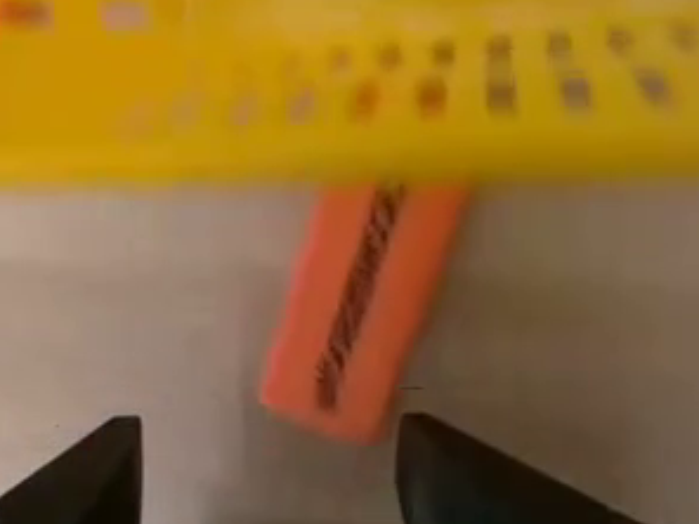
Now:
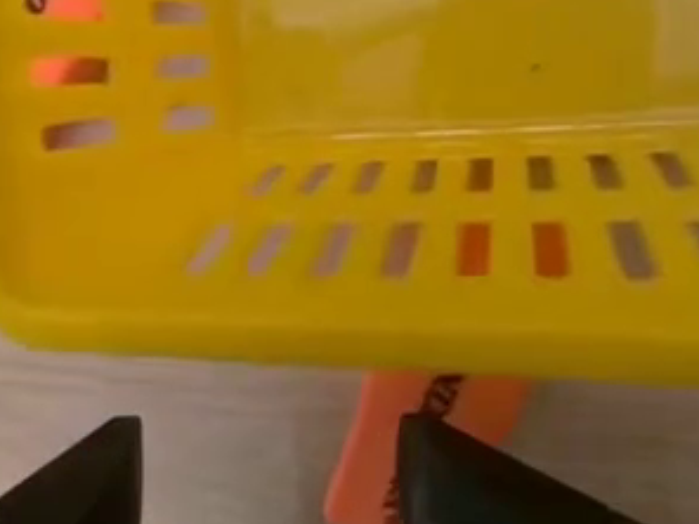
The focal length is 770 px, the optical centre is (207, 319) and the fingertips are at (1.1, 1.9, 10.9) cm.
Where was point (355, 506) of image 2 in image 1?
[289, 386]
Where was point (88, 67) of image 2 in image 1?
out of view
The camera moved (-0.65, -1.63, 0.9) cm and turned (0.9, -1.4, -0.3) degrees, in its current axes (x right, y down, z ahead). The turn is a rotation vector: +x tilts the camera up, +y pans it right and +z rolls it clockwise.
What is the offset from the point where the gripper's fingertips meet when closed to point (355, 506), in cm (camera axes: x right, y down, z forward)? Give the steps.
Match in image 1: (289, 386)
Lens distortion: small
With the camera's turn undone = (289, 386) rotated by (-0.9, 1.4, 0.3) degrees = (308, 399)
Shift in y = 399 - 506 = -107 px
Pixels from centre = 399 - 319 = 80 px
Depth = (focal length * move down - pixels from centre * move ahead) / shift = (770 * (-1.63) - 80 * 0.9) / (-107) = (-1255.1 - 72) / (-107) = -1327.1 / (-107) = 12.4 cm
Right of the camera = (x - centre x) * depth / focal length = (355 - 207) * 12.4 / 770 = 2.4 cm
Down from the camera = (y - centre y) * depth / focal length = (506 - 319) * 12.4 / 770 = 3.0 cm
Offset = (right, down, depth) - fingertips = (2.4, 3.0, 12.4) - (1.1, 1.9, 10.9) = (1.3, 1.1, 1.5) cm
Is that point where the fingertips would close? maybe
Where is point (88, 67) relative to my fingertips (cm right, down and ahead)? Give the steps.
Match in image 1: out of view, so can't triangulate
Depth ~ 8.9 cm
Right of the camera = (x - centre x) * depth / focal length = (88 - 207) * 8.9 / 770 = -1.4 cm
Down from the camera = (y - centre y) * depth / focal length = (67 - 319) * 8.9 / 770 = -2.9 cm
Offset = (right, down, depth) - fingertips = (-1.4, -2.9, 8.9) - (1.1, 1.9, 10.9) = (-2.5, -4.8, -2.0) cm
Is that point where the fingertips would close? no
